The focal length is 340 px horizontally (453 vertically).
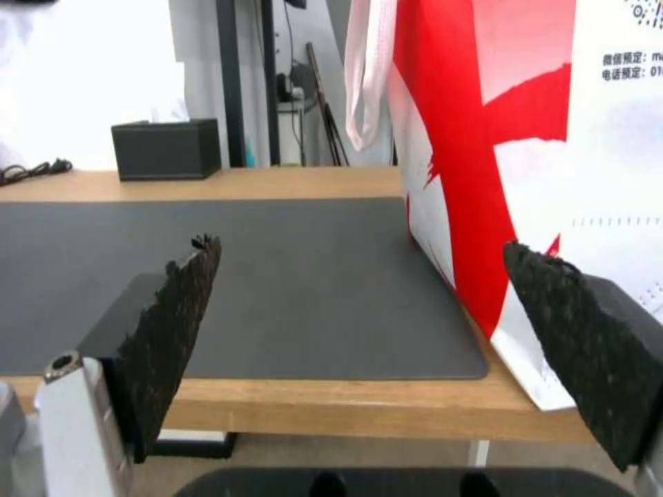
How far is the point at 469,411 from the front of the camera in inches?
9.58

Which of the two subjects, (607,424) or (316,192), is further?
(316,192)

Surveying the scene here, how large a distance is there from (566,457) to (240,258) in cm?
125.3

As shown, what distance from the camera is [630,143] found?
0.188m

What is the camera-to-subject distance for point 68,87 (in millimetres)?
862

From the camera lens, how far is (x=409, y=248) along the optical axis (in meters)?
0.451

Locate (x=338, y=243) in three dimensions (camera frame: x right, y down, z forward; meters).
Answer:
(0.007, -0.006, 0.471)

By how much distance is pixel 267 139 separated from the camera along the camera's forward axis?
1595 mm

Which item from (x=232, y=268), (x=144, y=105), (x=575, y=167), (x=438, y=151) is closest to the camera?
(x=575, y=167)

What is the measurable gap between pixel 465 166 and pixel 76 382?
236 mm

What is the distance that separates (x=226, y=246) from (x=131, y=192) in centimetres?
37.6

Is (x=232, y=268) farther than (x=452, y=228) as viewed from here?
Yes

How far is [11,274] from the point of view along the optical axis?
0.414 meters

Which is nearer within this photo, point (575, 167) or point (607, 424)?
point (607, 424)

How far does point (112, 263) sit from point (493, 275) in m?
0.448

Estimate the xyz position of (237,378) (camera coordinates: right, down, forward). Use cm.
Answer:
(-7.8, 7.9, 27.2)

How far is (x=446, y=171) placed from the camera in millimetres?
261

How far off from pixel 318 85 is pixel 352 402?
2719 mm

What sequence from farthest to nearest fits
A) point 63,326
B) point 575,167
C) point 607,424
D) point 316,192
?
point 316,192 → point 63,326 → point 575,167 → point 607,424

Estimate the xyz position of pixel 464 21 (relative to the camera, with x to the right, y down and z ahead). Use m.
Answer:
(0.083, -0.109, 0.212)

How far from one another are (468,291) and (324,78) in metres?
2.851

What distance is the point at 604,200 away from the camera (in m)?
0.196

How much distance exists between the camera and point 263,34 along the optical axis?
1404mm
